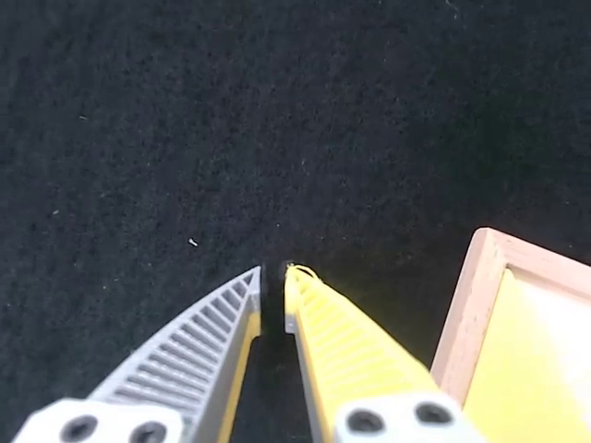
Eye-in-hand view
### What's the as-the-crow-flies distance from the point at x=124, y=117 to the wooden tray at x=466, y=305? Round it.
5 inches

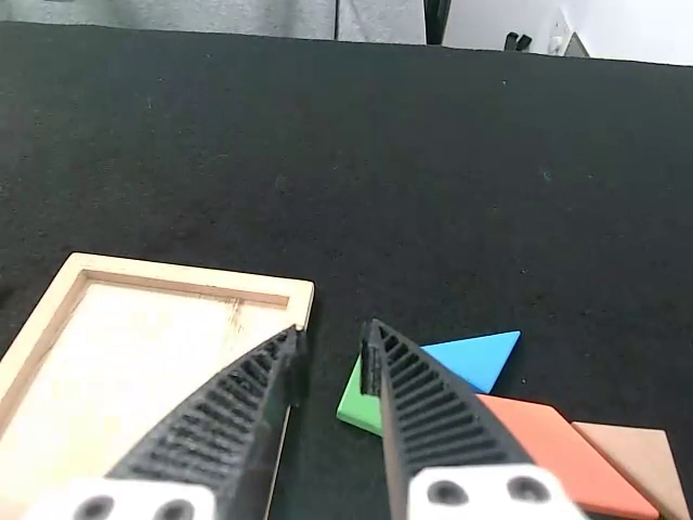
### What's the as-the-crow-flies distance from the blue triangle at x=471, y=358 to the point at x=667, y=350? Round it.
4 inches

